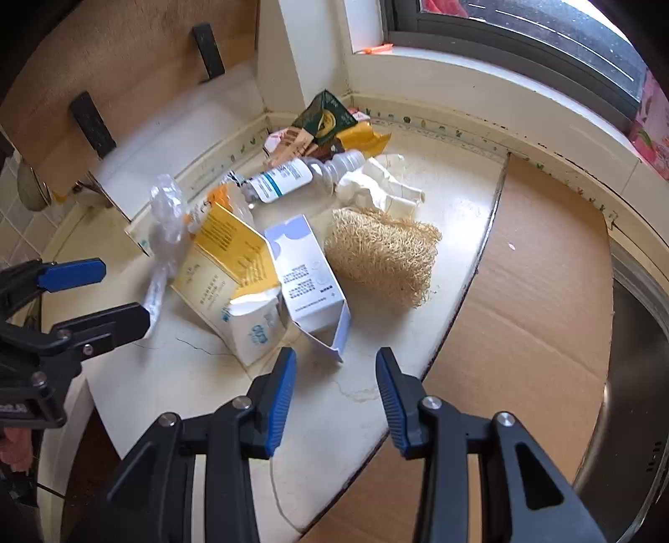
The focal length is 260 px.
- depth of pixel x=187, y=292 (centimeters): 19.7
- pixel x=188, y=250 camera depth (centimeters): 19.8
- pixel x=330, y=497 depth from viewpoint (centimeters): 12.3
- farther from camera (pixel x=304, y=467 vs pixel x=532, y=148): pixel x=532, y=148
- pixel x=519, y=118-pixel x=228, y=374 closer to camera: pixel x=228, y=374
